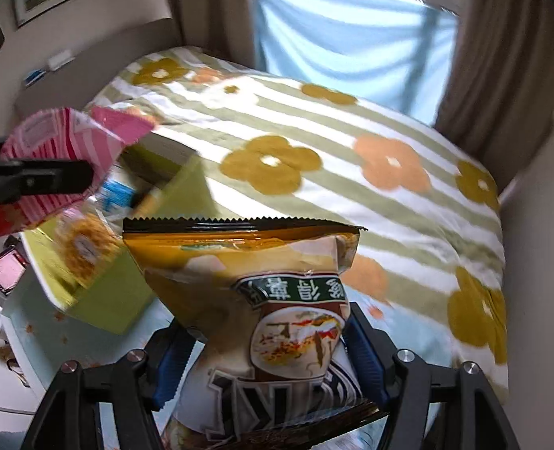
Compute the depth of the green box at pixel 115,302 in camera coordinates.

226 mm

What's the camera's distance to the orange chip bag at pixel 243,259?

83 mm

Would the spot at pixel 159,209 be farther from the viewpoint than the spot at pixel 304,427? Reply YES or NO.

YES

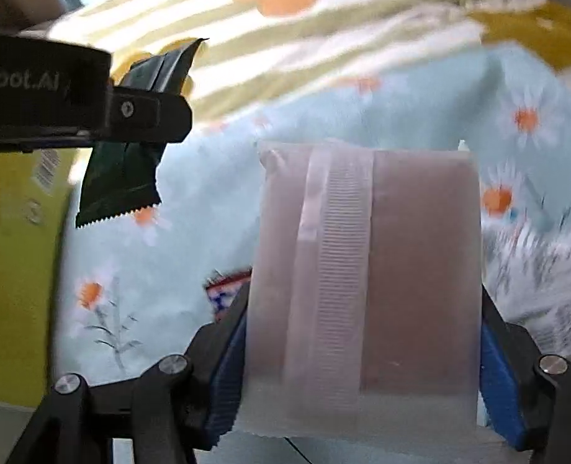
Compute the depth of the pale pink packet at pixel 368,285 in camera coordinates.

101 mm

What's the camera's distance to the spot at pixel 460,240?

101 mm

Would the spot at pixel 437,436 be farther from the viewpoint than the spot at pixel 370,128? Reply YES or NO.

NO

